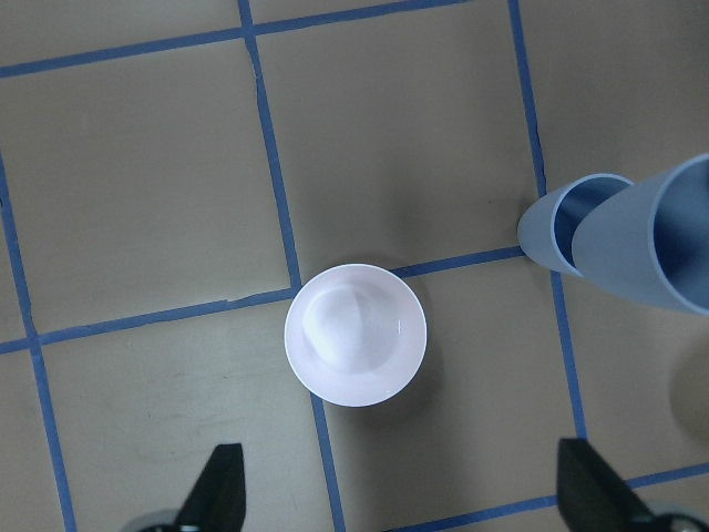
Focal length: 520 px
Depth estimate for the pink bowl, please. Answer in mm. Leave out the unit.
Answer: 472
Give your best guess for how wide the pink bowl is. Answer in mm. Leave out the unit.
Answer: 123
